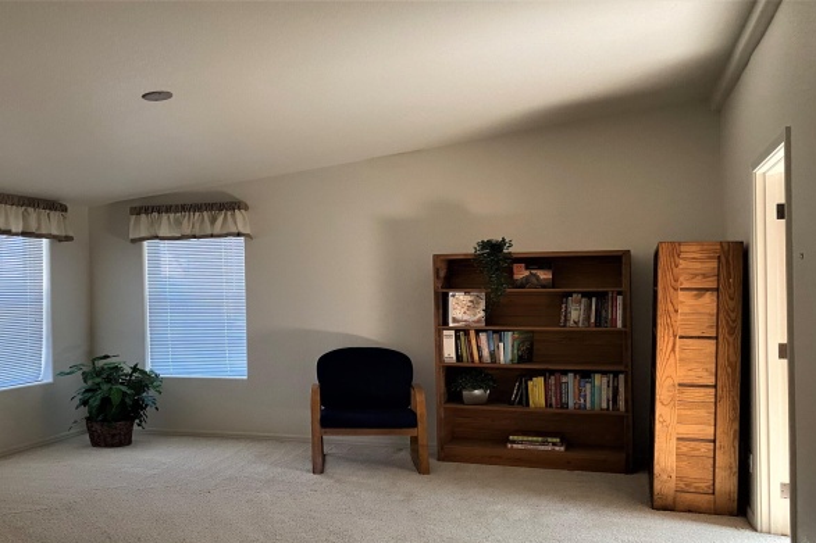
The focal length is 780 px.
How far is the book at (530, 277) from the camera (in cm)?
540.2
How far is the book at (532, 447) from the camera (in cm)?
536.3
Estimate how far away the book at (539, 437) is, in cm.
546.3
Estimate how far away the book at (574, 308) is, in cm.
531.6
